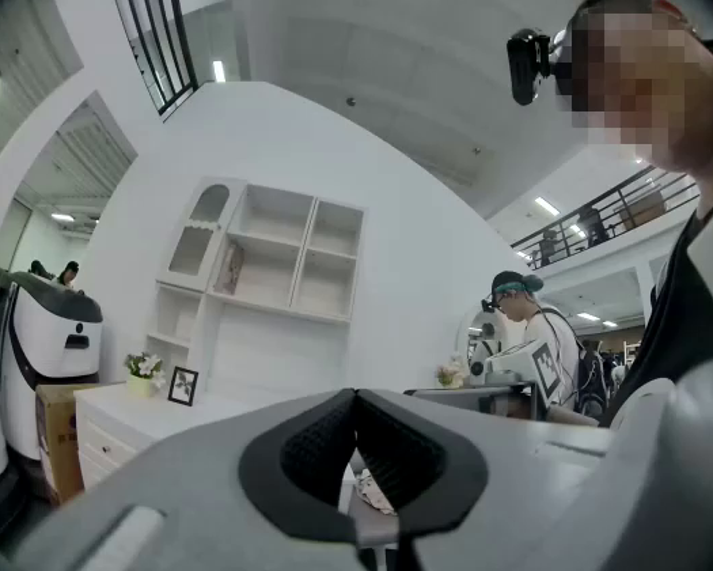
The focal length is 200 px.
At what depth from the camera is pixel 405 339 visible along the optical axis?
1.24m

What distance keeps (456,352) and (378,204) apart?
120.0 cm

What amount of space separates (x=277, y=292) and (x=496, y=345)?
1618mm

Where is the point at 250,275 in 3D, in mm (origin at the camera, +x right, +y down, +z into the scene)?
(-625, -62, 1131)

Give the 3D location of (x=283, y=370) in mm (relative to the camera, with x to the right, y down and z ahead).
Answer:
(-404, 468, 1042)

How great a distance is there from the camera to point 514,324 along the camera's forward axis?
1456mm

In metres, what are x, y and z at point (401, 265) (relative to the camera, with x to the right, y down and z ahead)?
(0.304, -0.135, 1.371)

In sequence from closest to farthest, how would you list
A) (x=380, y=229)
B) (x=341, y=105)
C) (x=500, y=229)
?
(x=380, y=229) → (x=341, y=105) → (x=500, y=229)

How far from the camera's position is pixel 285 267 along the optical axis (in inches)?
46.83

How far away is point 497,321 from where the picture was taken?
4.668 ft

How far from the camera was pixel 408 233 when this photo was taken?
1.46 metres

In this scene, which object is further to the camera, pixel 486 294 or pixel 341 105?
pixel 341 105

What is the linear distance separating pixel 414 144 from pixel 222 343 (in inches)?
205.11

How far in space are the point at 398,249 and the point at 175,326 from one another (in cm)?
148.4

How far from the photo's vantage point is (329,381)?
1078mm

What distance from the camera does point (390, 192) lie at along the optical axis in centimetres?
153.3

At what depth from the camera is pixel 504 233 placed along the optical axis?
4826 millimetres

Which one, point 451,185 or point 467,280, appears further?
point 451,185

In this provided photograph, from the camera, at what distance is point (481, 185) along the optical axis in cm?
458.8

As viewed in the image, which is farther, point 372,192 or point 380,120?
point 380,120

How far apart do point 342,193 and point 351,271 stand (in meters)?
0.67

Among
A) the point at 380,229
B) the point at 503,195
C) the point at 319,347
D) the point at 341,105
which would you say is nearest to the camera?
the point at 319,347

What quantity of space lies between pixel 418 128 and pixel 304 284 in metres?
4.58
